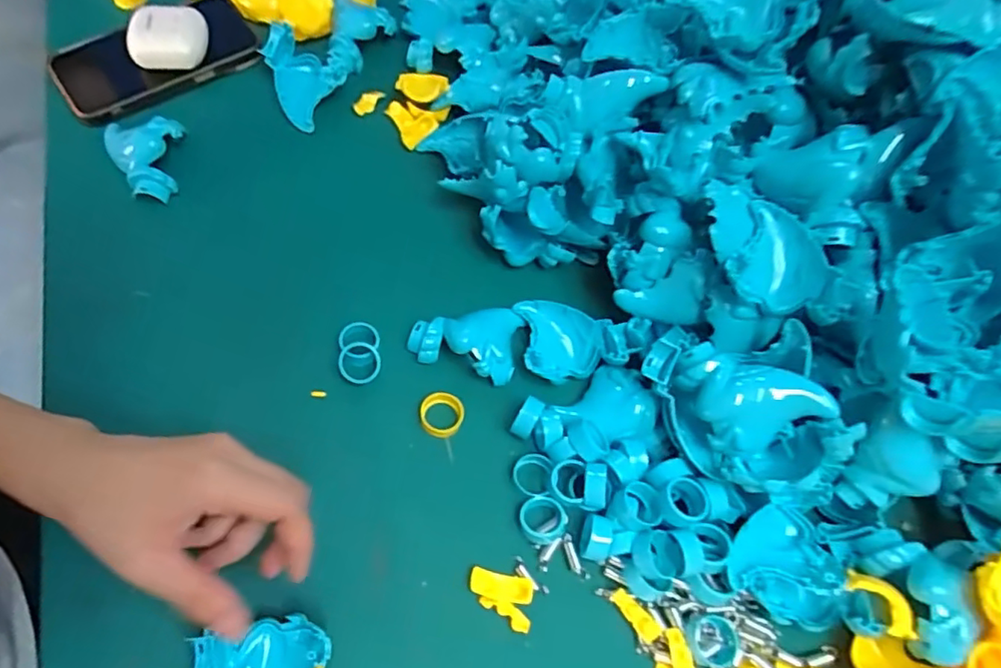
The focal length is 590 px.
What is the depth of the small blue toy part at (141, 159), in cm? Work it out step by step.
Edge pixels: (160, 115), (160, 202)
Real size: about 6.0 cm
Apparent size = 202 - 115 = 87 px
Distance = focal length * real size / apparent size = 590 * 6.0 / 87 = 40.7 cm
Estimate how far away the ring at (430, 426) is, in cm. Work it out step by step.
Edge pixels: (442, 391), (442, 439)
Real size: about 2.9 cm
Apparent size = 439 - 391 = 48 px
Distance = focal length * real size / apparent size = 590 * 2.9 / 48 = 35.6 cm
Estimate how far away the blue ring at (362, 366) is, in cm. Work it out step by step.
Edge pixels: (359, 341), (359, 386)
Real size: about 2.7 cm
Apparent size = 386 - 341 = 45 px
Distance = focal length * real size / apparent size = 590 * 2.7 / 45 = 35.4 cm
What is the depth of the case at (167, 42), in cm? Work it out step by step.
Edge pixels: (125, 38), (209, 38)
Real size: about 6.1 cm
Apparent size = 209 - 125 = 84 px
Distance = focal length * real size / apparent size = 590 * 6.1 / 84 = 42.8 cm
